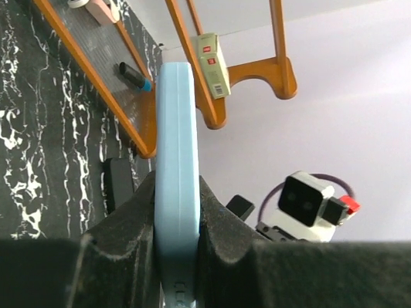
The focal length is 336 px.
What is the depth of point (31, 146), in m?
0.36
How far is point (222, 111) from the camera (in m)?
0.63
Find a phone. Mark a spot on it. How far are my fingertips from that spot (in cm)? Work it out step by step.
Where the fingertips would meet: pixel (176, 182), depth ≈ 14.9 cm
Phone: pixel (178, 154), depth ≈ 10.0 cm
Ahead = object depth − fingertip depth = 10.0 − 14.9 = -4.9 cm
Right of the fingertips ≈ 0.1 cm
Down from the fingertips ≈ -1.4 cm
Distance = √(ahead² + right² + down²) = √((-4.9)² + 0.1² + (-1.4)²) = 5.1 cm
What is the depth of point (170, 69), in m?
0.12
